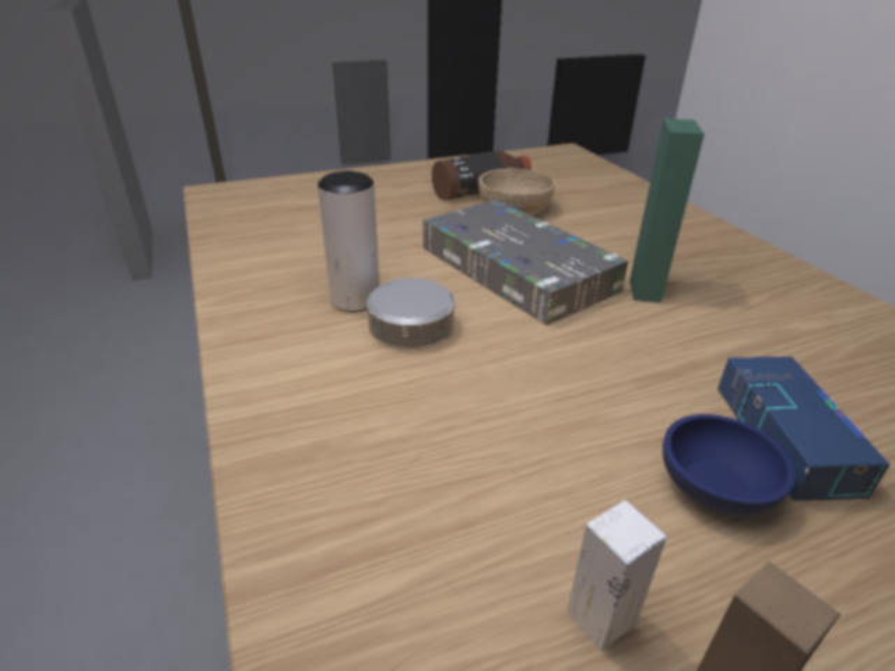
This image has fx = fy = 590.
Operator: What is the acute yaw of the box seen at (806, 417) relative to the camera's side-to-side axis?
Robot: 87 degrees
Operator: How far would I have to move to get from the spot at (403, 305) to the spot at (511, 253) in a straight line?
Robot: 5.9 in
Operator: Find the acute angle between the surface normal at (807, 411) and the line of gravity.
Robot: 0 degrees
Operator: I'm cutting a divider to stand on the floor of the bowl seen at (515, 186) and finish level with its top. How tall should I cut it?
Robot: 1.4 in
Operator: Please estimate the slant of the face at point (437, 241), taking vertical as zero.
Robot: 0 degrees
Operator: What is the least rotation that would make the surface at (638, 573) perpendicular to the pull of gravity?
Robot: 90 degrees
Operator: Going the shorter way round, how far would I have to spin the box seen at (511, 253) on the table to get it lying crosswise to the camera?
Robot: 53 degrees
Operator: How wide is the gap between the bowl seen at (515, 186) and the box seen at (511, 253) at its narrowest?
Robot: 0.6 in
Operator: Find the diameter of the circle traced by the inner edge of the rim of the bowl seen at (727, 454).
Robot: 3.0 in
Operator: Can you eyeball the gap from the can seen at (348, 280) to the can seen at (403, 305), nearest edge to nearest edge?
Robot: 0.4 in
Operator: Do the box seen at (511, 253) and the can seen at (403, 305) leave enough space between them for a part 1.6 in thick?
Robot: yes
